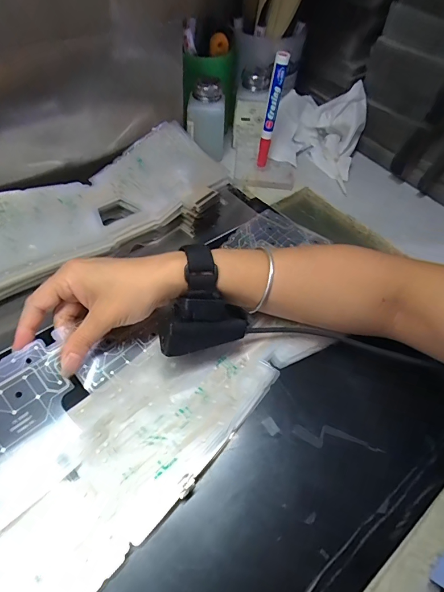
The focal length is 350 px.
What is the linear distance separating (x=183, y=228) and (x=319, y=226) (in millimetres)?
179

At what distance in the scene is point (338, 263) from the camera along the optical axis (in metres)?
0.311

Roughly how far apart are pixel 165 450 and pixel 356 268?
0.215 meters

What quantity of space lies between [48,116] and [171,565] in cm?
44.0

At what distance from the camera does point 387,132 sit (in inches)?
20.22

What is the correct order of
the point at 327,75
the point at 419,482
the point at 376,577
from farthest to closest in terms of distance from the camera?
the point at 327,75, the point at 419,482, the point at 376,577

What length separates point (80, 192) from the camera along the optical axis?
1.372 ft

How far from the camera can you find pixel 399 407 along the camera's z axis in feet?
1.058

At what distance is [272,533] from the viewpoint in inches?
9.84

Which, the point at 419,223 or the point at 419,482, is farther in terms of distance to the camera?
the point at 419,223

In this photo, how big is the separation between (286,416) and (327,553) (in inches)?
3.81

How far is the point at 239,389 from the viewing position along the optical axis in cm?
30.5

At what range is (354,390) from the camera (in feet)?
1.082

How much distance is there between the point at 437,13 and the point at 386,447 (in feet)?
1.503

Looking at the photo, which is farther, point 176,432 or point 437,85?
point 437,85

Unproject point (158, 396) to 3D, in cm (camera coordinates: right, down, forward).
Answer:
(-5.2, 8.3, 29.2)

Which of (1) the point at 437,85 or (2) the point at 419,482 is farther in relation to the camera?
(1) the point at 437,85

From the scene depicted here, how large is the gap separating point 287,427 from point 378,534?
9.5cm

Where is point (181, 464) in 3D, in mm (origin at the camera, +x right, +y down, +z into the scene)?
(-30, 122, 257)

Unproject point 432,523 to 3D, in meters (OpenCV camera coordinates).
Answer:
(0.157, 0.169, 0.262)

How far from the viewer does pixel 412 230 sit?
47.6cm

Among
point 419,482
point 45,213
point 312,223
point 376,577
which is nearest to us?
point 376,577

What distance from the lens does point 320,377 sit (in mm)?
331
